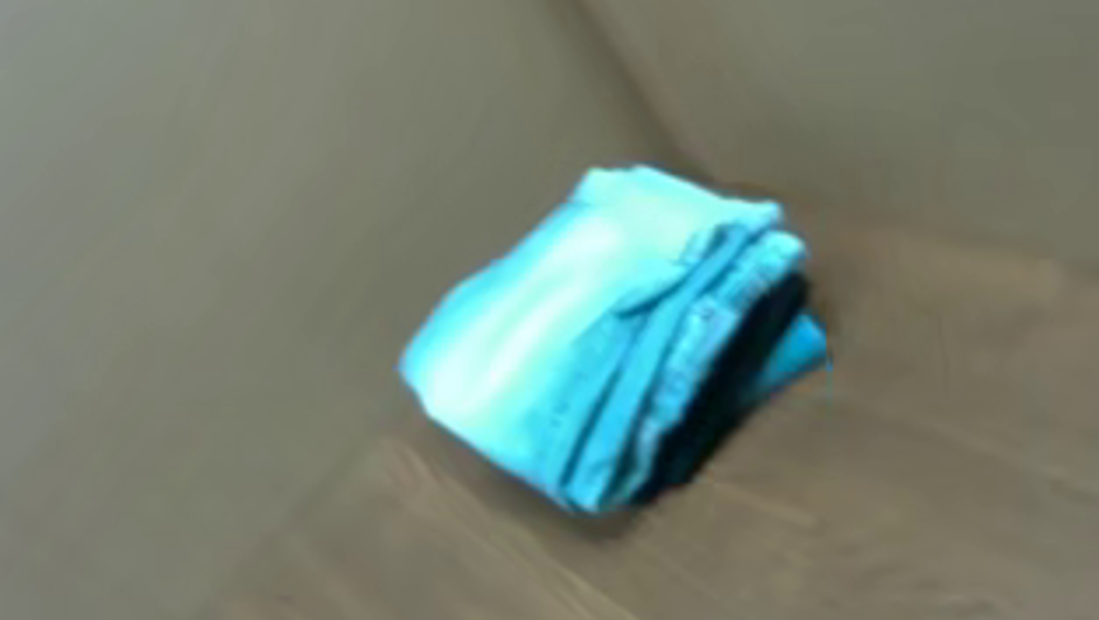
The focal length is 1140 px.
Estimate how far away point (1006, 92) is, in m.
0.711
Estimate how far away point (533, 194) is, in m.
1.099
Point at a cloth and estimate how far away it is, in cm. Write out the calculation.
Location: (558, 359)
Edges: (495, 462), (689, 183)
Size in pixels = √((689 - 495)² + (462 - 183)²) = 340 px
Real size ≈ 26.2 cm
Distance from the camera = focal length · real size / size in pixels = 1140 · 26.2 / 340 = 87.8 cm
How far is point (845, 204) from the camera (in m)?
0.943
